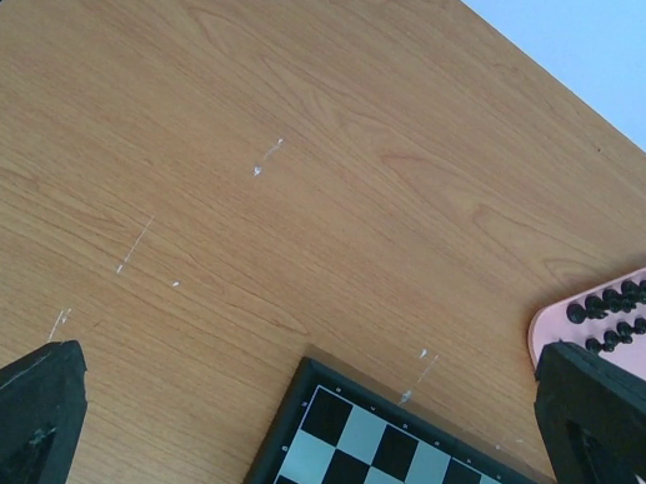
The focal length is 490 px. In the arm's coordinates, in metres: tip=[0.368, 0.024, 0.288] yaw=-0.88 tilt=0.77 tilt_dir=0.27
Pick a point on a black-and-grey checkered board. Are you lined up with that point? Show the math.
Black-and-grey checkered board: at (344, 450)
Where the gripper would land if lowered straight down: (168, 337)
Gap right in the image ≈ 0.127 m
Gap up in the image ≈ -0.080 m
Image right, in the arm's axes = (cos(yaw), sin(yaw)) = (cos(-0.88), sin(-0.88)) = (0.637, -0.771)
Image up, in the arm's axes = (-sin(yaw), cos(yaw)) = (0.771, 0.637)
Move = gap right × image right + gap up × image up = 0.127 × (0.637, -0.771) + (-0.080) × (0.771, 0.637) = (0.019, -0.149) m
Goal = tip + move = (0.368, 0.024) + (0.019, -0.149) = (0.387, -0.125) m
Distance to move = √(0.019² + (-0.149)²) = 0.150 m
Lined up (within 0.02 m)? 0.150 ≥ 0.02, so no
